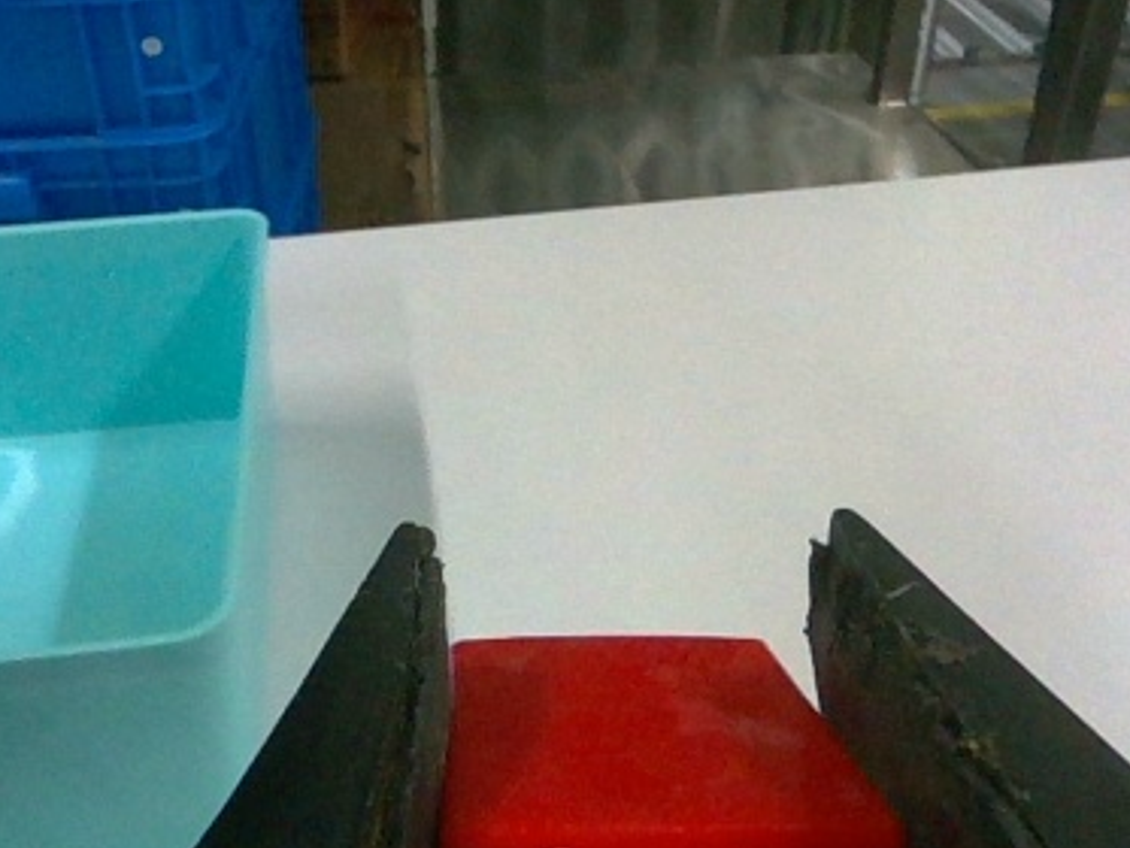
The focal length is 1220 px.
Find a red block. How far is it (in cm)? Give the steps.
Position in the image: (668, 816)
Edges: (443, 825), (898, 825)
Span in the image = 898 - 443 = 455 px
Physical span: about 2.9 cm
Depth = focal length * physical span / span in the image = 1220 * 2.9 / 455 = 7.8 cm
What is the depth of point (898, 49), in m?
1.465
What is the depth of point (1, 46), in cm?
67.6
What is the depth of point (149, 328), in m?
0.511
